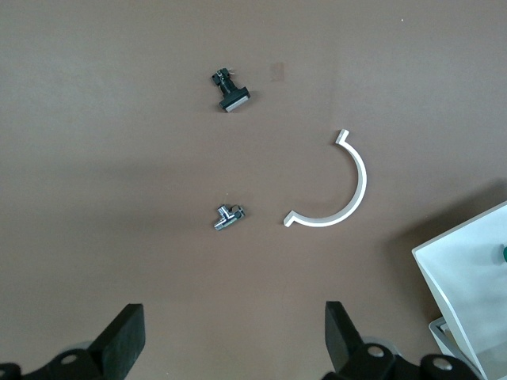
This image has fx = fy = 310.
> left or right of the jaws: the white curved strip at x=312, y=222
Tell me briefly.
That's right.
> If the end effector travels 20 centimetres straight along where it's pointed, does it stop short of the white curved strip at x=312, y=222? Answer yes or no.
yes
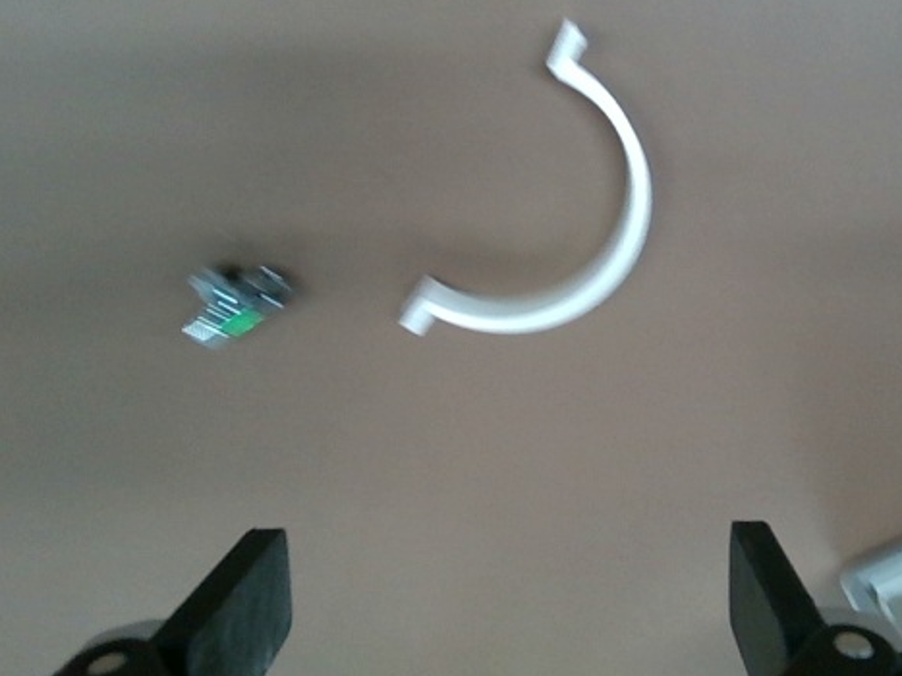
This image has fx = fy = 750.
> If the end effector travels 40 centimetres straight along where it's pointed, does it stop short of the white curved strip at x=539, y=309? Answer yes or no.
no
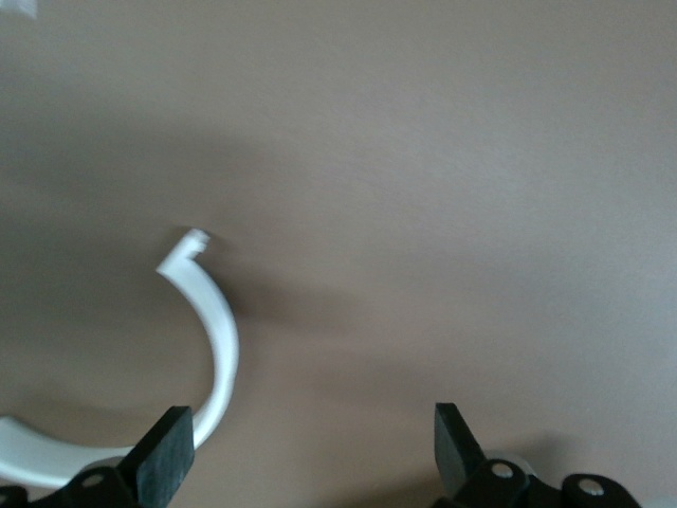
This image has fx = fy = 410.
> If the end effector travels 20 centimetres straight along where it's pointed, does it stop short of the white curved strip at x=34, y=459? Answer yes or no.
no
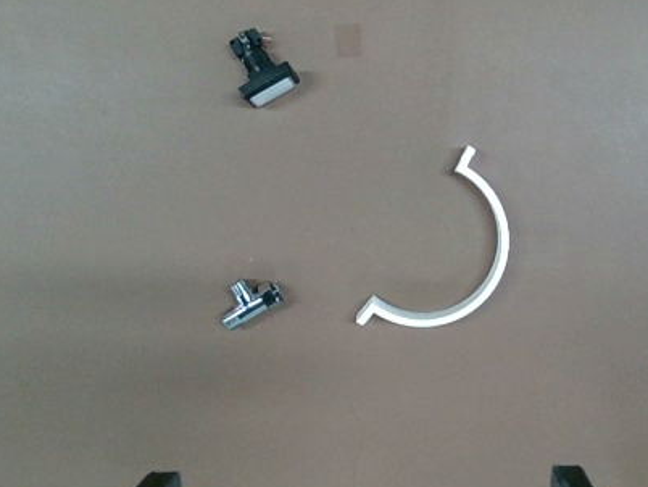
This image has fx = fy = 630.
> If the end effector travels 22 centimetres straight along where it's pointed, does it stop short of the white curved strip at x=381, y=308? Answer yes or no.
yes
